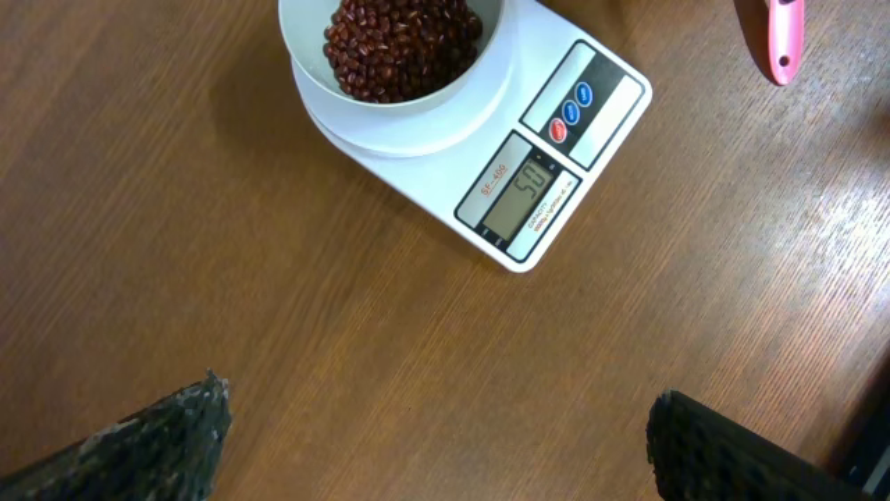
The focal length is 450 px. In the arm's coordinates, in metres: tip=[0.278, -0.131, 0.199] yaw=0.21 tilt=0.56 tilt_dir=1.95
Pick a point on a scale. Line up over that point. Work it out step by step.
Scale: at (495, 157)
Spot straight below the gripper: (476, 332)
Gap right in the picture ≈ 0.013 m
Gap up in the picture ≈ 0.112 m
Picture right, in the arm's axes = (cos(yaw), sin(yaw)) = (cos(0.21), sin(0.21)) = (0.978, 0.208)
Picture up, in the arm's axes = (-sin(yaw), cos(yaw)) = (-0.208, 0.978)
Move = gap right × picture right + gap up × picture up = 0.013 × (0.978, 0.208) + 0.112 × (-0.208, 0.978) = (-0.011, 0.112) m
Goal = tip + move = (0.278, -0.131) + (-0.011, 0.112) = (0.267, -0.019) m
Distance to move = √((-0.011)² + 0.112²) = 0.113 m
Lined up before the move (within 0.02 m)? 0.113 ≥ 0.02, so no
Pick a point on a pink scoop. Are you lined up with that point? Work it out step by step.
Pink scoop: at (789, 36)
Spot straight below the gripper: (476, 332)
Gap right in the picture ≈ 0.210 m
Gap up in the picture ≈ 0.201 m
Picture right, in the arm's axes = (cos(yaw), sin(yaw)) = (cos(0.21), sin(0.21)) = (0.978, 0.208)
Picture up, in the arm's axes = (-sin(yaw), cos(yaw)) = (-0.208, 0.978)
Move = gap right × picture right + gap up × picture up = 0.210 × (0.978, 0.208) + 0.201 × (-0.208, 0.978) = (0.164, 0.240) m
Goal = tip + move = (0.278, -0.131) + (0.164, 0.240) = (0.442, 0.109) m
Distance to move = √(0.164² + 0.240²) = 0.291 m
Lined up (within 0.02 m)? 0.291 ≥ 0.02, so no
